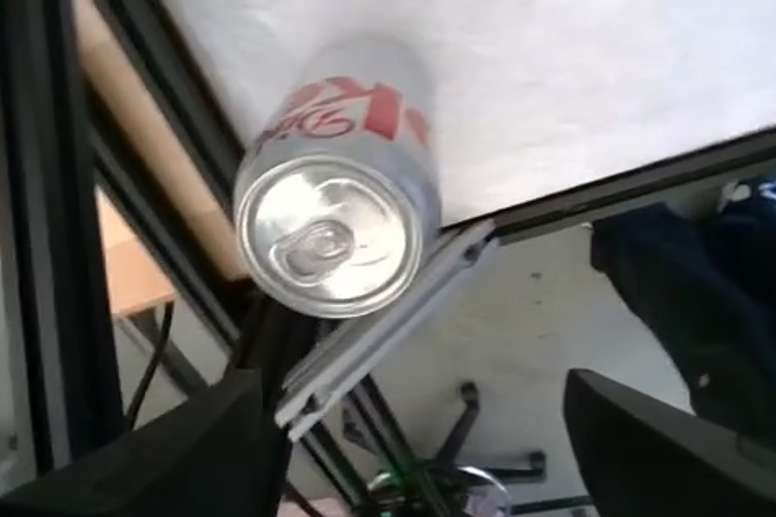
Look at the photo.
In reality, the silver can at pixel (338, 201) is 6.4 centimeters wide.
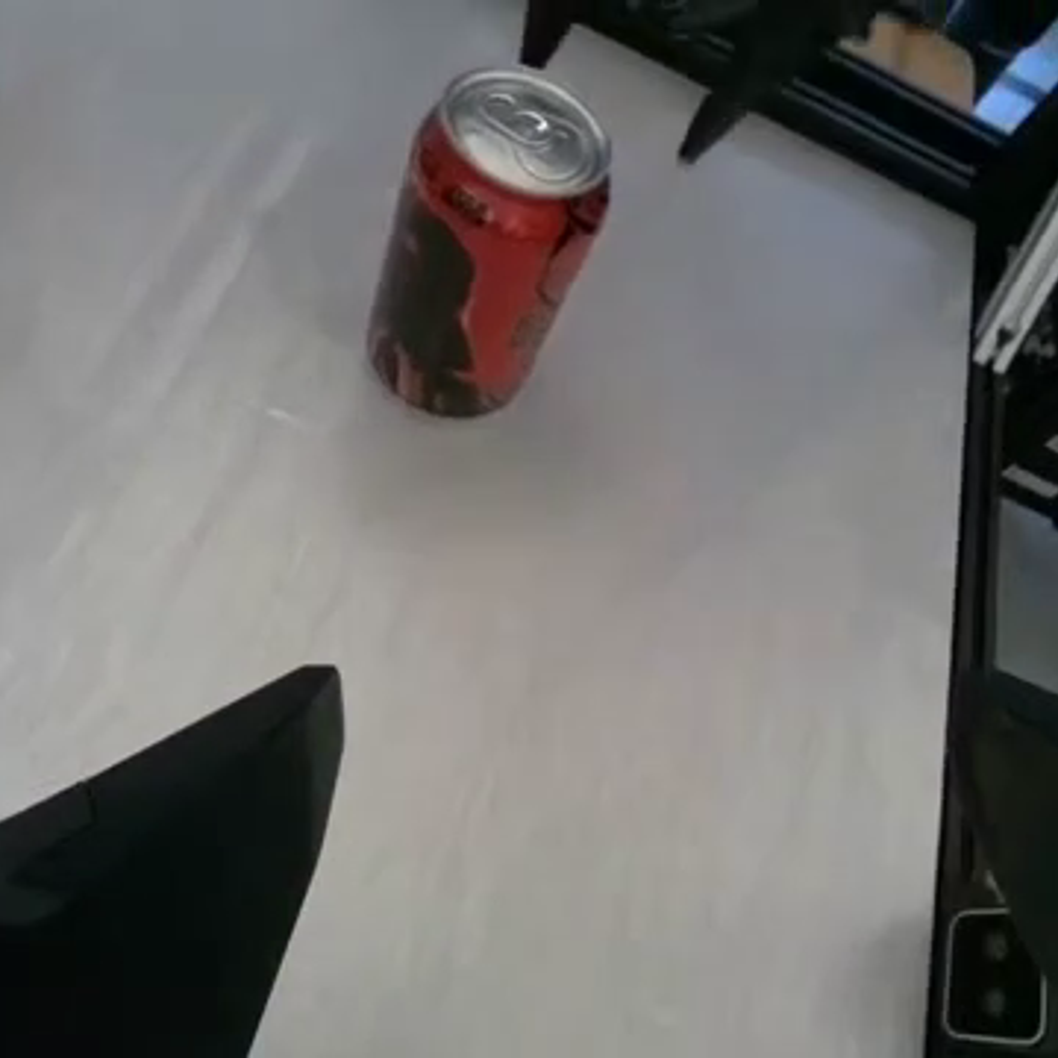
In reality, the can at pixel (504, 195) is 6.4 centimeters wide.
